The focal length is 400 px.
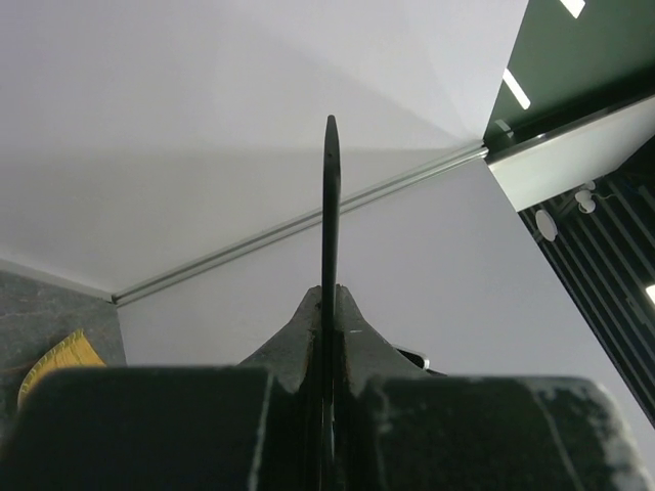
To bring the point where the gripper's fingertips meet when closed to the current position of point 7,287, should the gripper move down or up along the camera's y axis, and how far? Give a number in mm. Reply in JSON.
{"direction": "down", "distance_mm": 47}

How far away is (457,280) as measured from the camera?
0.874 meters

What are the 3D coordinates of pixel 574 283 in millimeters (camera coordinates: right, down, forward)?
(1685, 257, 2777)

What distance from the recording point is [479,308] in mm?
849

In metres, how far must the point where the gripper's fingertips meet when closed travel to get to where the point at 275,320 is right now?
0.773

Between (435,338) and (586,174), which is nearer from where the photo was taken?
(435,338)

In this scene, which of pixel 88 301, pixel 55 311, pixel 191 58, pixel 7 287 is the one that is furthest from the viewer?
pixel 88 301

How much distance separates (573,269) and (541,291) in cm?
228.7

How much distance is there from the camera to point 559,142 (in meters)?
1.546

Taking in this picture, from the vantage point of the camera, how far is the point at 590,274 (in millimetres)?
2654

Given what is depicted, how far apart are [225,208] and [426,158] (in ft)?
1.528

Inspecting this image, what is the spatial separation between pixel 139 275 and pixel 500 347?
0.801m

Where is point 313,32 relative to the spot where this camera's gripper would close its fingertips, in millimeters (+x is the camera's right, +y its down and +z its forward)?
(-24, -295, 363)

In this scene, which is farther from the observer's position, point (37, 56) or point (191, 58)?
point (191, 58)

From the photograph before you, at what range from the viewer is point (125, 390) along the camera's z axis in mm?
33

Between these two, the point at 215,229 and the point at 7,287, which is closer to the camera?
the point at 7,287

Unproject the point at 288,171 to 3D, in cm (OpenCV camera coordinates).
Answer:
(-8.7, -14.5, 77.0)

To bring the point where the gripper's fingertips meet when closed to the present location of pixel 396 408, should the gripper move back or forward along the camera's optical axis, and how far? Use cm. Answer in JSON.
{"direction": "back", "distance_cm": 11.7}

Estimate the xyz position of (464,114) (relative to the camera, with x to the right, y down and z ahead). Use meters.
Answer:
(0.267, -0.272, 0.814)

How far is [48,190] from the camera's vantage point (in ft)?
1.886

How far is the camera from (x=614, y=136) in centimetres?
172.0

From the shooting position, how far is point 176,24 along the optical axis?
43.7cm

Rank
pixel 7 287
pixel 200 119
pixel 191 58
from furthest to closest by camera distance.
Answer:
pixel 7 287, pixel 200 119, pixel 191 58

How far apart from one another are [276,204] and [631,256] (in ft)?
7.916

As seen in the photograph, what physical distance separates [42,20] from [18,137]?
16.5 cm

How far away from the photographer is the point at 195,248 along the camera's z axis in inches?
35.19

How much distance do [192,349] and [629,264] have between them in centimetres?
255.5
